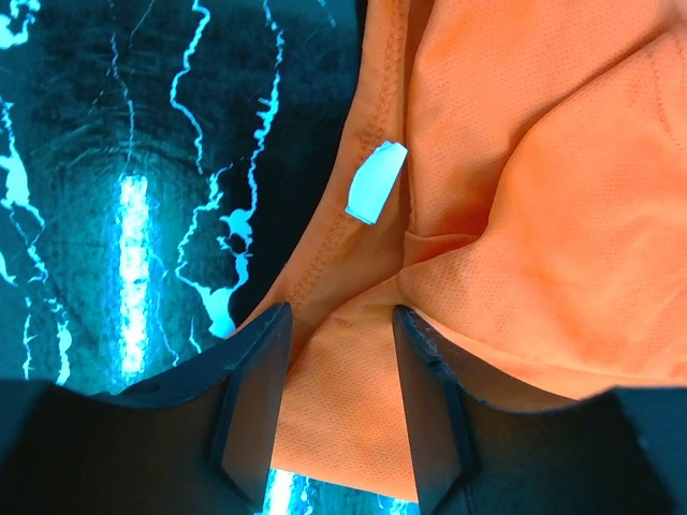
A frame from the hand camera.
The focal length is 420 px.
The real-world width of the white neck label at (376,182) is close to 1.2 cm.
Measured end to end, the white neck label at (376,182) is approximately 2.6 cm.
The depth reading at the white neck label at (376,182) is 13.3 cm.
